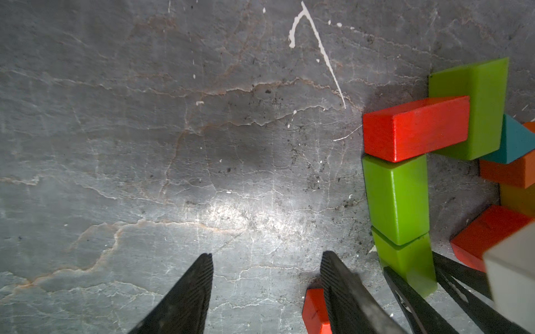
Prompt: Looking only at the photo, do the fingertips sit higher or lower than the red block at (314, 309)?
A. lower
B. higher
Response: B

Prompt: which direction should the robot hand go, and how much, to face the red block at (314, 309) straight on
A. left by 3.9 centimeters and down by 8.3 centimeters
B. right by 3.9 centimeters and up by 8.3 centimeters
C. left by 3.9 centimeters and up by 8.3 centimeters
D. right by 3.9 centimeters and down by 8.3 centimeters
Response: D

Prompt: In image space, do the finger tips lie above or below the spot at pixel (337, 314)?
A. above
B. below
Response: A

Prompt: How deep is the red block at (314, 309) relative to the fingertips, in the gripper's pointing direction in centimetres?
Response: 2.3 centimeters.

